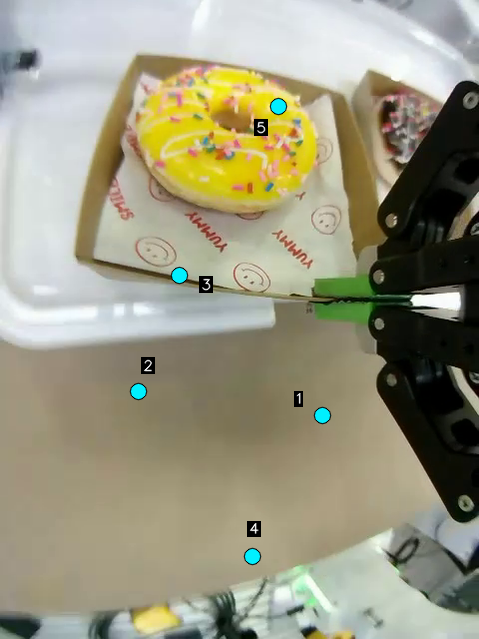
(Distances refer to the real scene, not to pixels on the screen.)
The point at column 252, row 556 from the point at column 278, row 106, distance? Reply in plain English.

Around 0.339 m.

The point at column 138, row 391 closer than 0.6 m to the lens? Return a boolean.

True

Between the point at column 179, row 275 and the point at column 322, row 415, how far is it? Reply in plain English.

About 0.192 m apart.

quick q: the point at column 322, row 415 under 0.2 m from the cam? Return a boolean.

False

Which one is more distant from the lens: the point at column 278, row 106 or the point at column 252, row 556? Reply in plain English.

Looks like the point at column 252, row 556.

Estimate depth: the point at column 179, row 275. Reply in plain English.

The camera is 0.144 m from the point at column 179, row 275.

